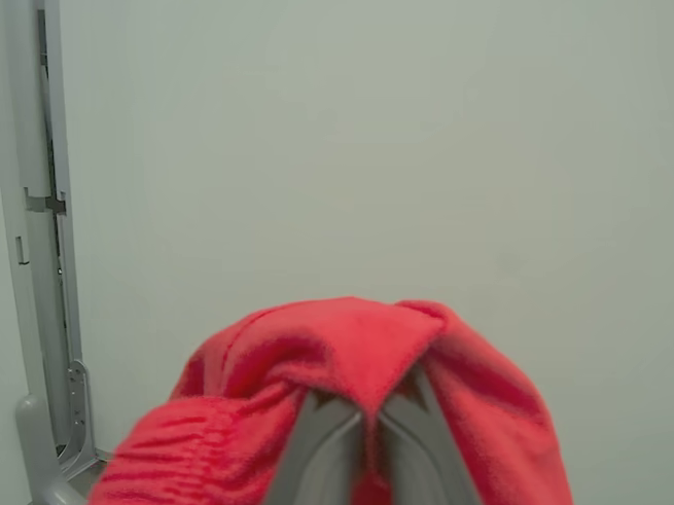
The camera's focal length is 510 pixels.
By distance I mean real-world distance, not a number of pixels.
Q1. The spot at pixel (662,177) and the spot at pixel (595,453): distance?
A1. roughly 31.4 centimetres

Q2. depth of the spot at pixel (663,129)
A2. 47.1 centimetres from the camera.

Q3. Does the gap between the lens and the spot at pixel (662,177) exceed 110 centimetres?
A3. Nope.

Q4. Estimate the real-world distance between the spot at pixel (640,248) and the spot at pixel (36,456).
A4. They're about 80.0 centimetres apart.

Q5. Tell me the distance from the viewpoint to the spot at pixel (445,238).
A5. Its depth is about 56.6 centimetres.

